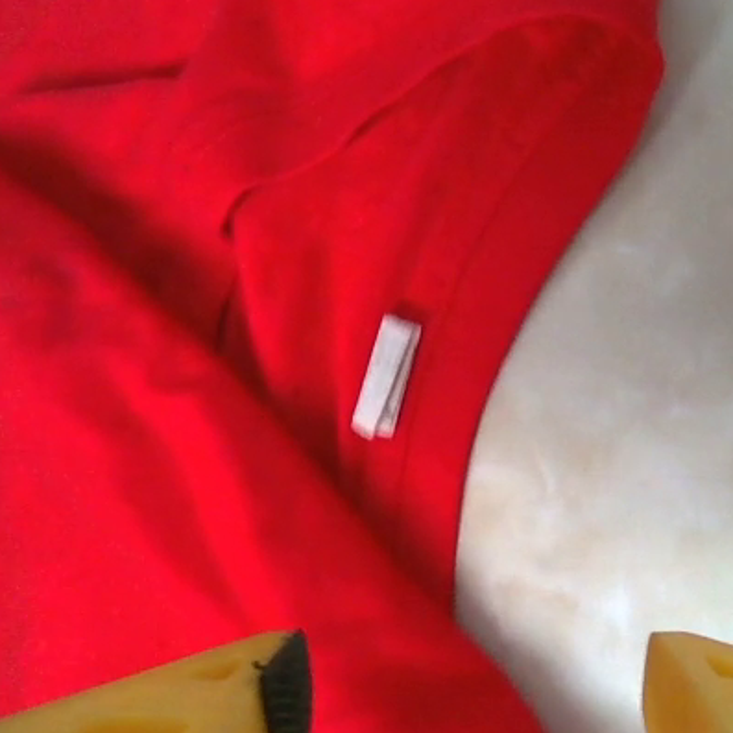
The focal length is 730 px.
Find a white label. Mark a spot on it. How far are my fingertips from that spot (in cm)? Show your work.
Where the fingertips would meet: at (475, 668), depth ≈ 9.3 cm
White label: at (383, 394), depth ≈ 16.6 cm
Ahead = object depth - fingertip depth = 16.6 - 9.3 = 7.3 cm
Right of the fingertips ≈ -2.1 cm
Down from the fingertips ≈ -3.5 cm
Distance = √(ahead² + right² + down²) = √(7.3² + (-2.1)² + (-3.5)²) = 8.4 cm
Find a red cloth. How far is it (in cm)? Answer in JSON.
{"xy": [172, 165], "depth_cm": 20.0}
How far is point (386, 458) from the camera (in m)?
0.17
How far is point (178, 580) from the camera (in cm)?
18.2
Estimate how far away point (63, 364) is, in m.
0.19
